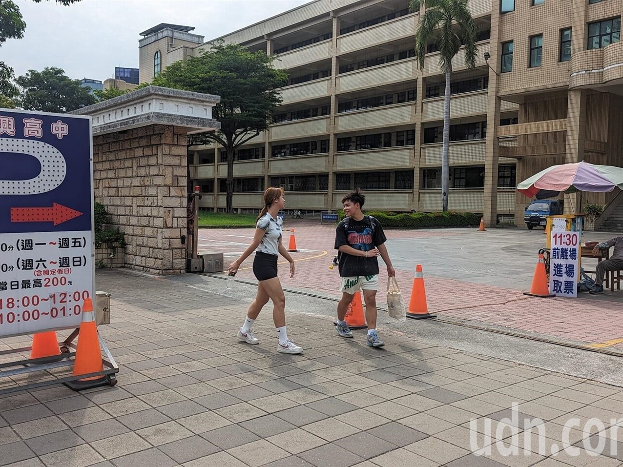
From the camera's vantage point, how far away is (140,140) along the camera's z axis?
38.7 ft

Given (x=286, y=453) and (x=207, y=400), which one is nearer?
(x=286, y=453)

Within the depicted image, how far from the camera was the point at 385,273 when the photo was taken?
13.7 m

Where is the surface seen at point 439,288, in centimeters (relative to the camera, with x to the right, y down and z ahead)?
(254, 110, 1120)

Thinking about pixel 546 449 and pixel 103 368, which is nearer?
pixel 546 449

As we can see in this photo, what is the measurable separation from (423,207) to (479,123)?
689cm

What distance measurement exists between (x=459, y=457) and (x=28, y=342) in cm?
509

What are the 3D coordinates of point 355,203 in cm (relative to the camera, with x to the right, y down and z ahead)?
(50, -35, 647)

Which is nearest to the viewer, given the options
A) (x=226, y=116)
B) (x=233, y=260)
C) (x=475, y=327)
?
(x=475, y=327)

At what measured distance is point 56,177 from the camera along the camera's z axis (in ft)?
16.2

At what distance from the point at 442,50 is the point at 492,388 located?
32.3m

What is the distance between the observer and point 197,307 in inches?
335

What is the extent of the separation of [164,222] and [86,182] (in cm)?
624

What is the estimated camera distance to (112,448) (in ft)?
12.0

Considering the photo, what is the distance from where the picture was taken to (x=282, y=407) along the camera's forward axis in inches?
179

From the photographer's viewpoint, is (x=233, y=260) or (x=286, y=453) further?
(x=233, y=260)

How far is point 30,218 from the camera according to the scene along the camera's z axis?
4846 mm

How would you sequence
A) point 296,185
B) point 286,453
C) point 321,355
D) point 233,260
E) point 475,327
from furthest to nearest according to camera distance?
point 296,185, point 233,260, point 475,327, point 321,355, point 286,453

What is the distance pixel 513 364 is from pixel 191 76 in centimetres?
3792

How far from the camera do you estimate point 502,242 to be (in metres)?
23.2

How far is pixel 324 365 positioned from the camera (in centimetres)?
574

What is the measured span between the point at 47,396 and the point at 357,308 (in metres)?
4.09

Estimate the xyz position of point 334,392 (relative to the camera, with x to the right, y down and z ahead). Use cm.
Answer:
(20, 141, 495)
